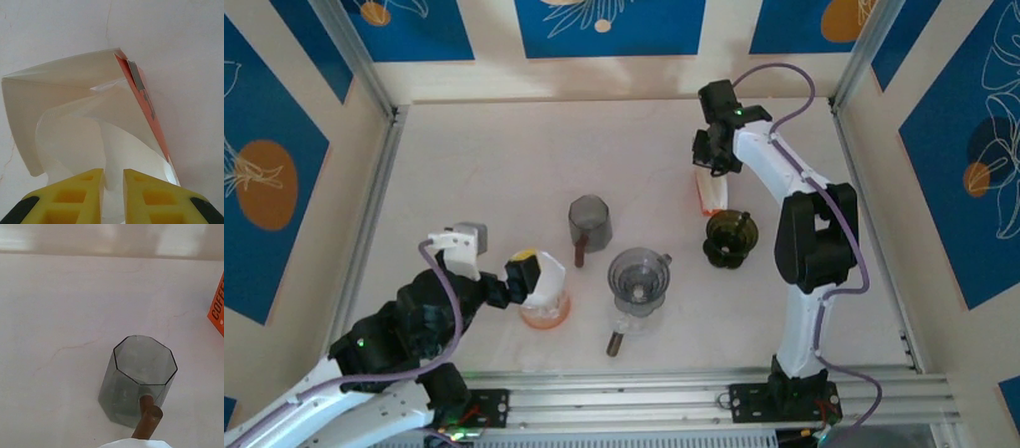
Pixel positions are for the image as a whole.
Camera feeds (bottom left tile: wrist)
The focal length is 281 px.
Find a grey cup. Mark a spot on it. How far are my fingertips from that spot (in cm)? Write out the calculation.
Where the fingertips would meet: at (137, 445), depth ≈ 9.4 cm
Grey cup: at (138, 382), depth ≈ 32.2 cm
Forward = object depth − fingertip depth = 32.2 − 9.4 = 22.8 cm
Right of the fingertips ≈ 0.5 cm
Down from the fingertips ≈ 1.2 cm
Straight-line distance = √(forward² + right² + down²) = √(22.8² + 0.5² + 1.2²) = 22.8 cm
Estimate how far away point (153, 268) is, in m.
0.706
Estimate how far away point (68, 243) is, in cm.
65.7
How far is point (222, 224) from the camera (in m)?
0.764
